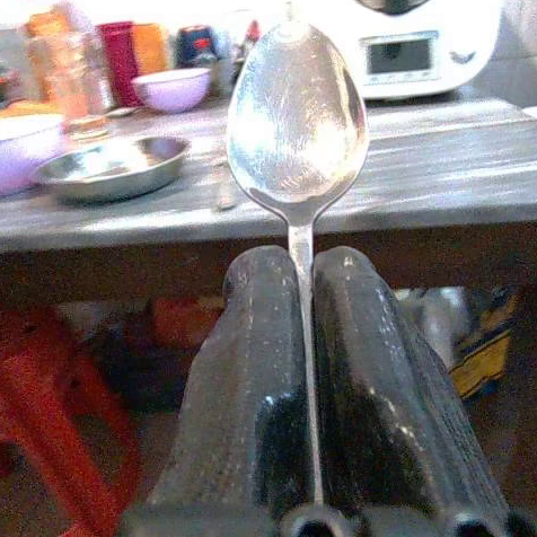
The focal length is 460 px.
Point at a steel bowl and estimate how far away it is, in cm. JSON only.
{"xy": [78, 169], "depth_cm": 49.8}
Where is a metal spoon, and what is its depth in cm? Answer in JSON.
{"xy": [297, 114], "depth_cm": 12.3}
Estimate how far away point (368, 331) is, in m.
0.066
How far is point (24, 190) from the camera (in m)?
0.494
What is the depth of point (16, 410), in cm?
67.1
